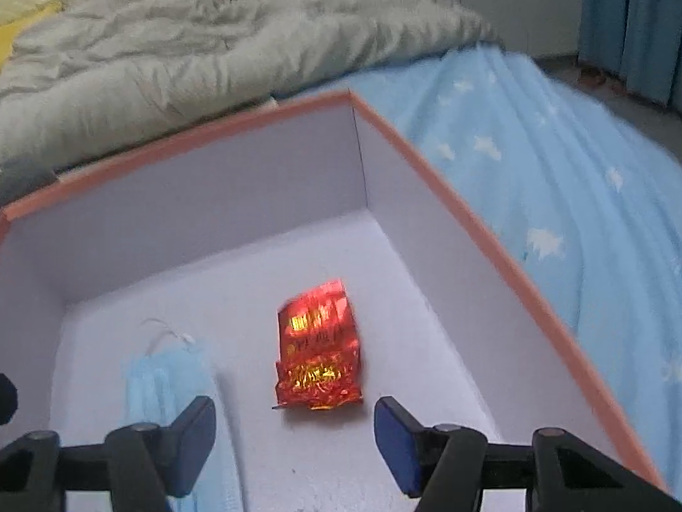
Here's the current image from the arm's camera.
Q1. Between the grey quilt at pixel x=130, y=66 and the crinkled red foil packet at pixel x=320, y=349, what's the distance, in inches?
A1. 20.4

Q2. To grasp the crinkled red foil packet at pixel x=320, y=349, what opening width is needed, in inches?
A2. 2.1

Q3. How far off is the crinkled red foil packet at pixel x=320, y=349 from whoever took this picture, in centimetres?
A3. 29.8

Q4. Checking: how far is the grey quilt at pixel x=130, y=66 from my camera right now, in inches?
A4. 22.9

